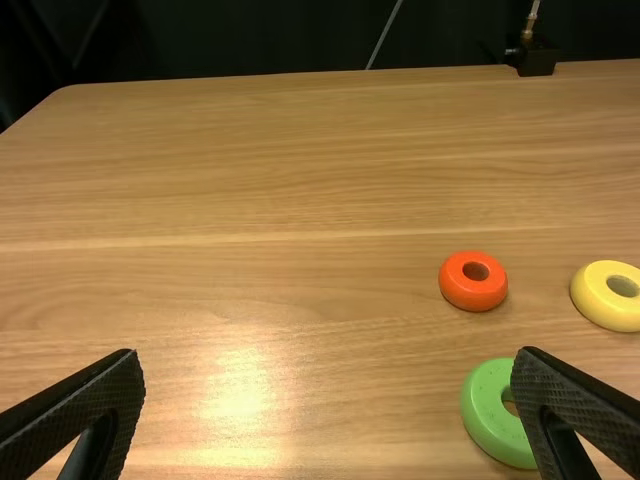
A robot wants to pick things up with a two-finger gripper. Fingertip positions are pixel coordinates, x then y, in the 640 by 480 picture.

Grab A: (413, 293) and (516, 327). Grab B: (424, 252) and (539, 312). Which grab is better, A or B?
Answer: B

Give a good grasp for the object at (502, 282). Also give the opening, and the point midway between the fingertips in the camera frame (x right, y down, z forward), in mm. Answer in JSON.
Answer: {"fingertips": [[422, 272], [521, 305]], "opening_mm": 65, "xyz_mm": [98, 34, 260]}

